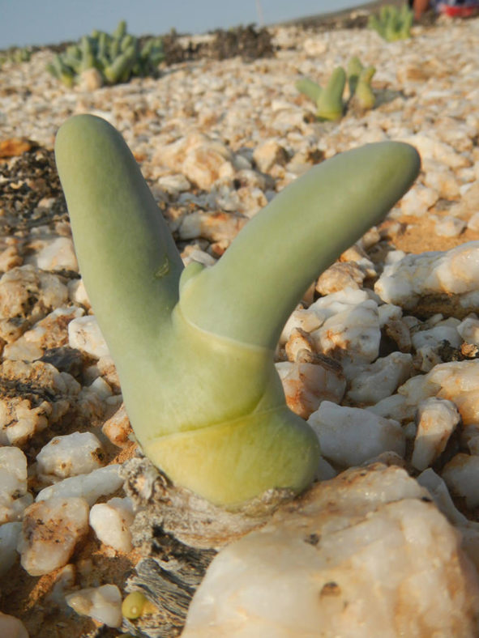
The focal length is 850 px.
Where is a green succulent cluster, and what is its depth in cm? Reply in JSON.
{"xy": [213, 309], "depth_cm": 17.2}
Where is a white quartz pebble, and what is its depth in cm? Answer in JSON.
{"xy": [354, 434], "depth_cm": 21.9}
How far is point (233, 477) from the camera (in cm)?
18.1
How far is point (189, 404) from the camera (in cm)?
17.9
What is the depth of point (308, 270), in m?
0.16
